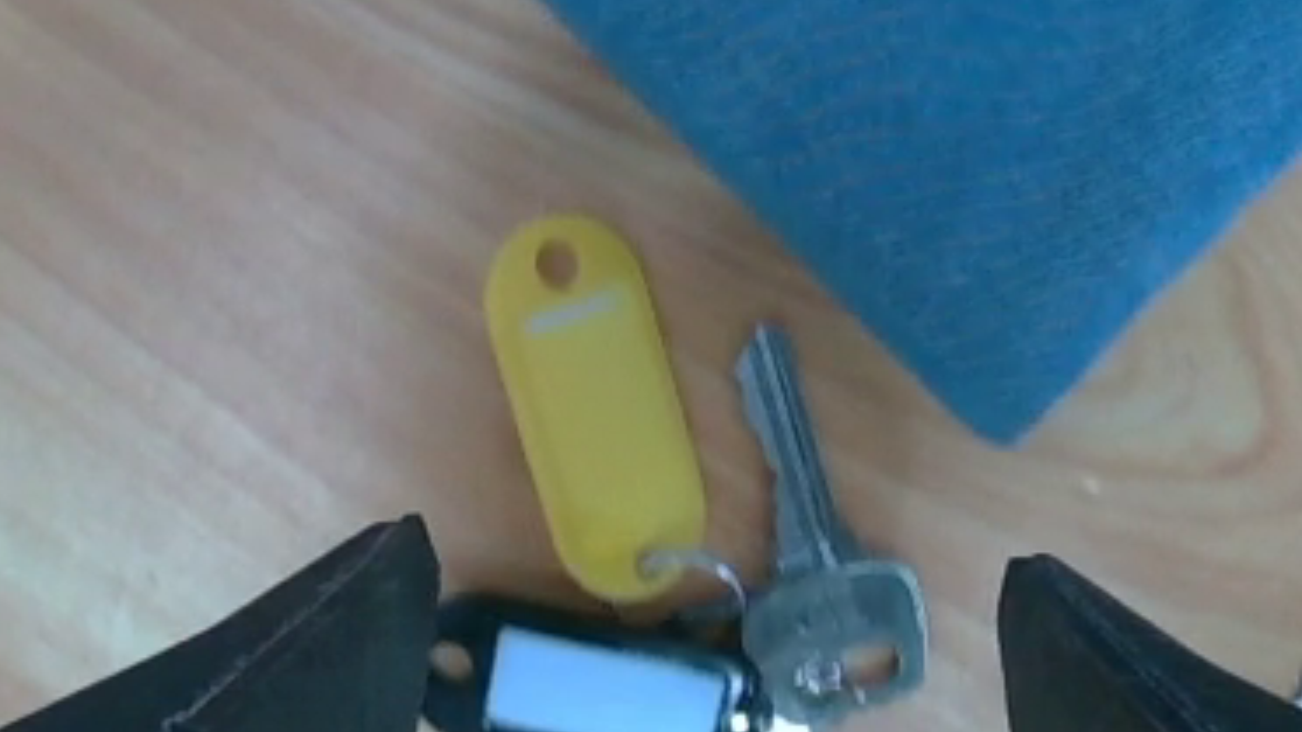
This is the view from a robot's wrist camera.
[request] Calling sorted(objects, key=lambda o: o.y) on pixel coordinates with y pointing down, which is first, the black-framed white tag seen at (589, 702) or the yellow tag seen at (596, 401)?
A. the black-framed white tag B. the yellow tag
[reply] B.
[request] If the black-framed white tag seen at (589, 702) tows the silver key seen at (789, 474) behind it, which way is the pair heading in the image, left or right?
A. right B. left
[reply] B.
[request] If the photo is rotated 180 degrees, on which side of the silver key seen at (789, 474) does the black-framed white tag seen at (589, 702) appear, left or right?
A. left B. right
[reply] B.
